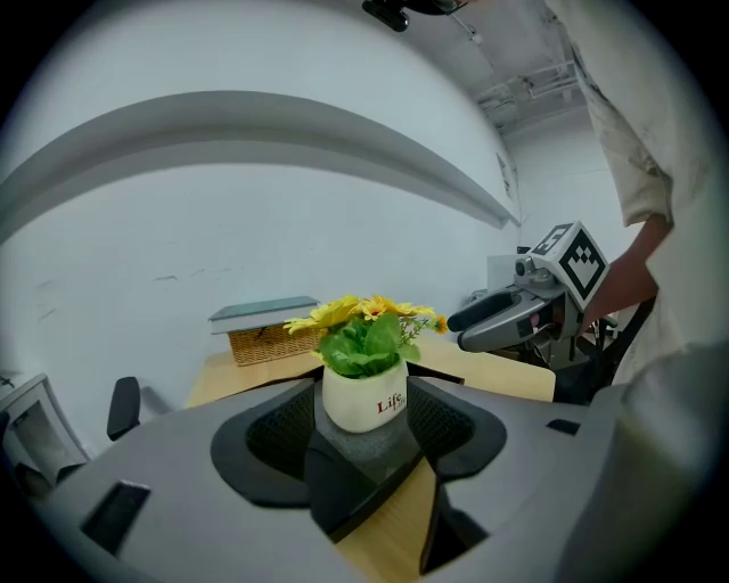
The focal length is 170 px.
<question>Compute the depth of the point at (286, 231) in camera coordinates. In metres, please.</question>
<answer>0.504 m</answer>
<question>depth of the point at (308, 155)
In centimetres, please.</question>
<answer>50.7 cm</answer>
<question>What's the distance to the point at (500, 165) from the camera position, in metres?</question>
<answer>1.353 m</answer>
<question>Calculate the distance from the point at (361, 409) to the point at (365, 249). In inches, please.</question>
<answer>22.8 in</answer>
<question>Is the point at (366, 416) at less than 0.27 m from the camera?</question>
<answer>Yes</answer>
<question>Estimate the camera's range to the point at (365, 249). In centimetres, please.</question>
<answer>66.6 cm</answer>
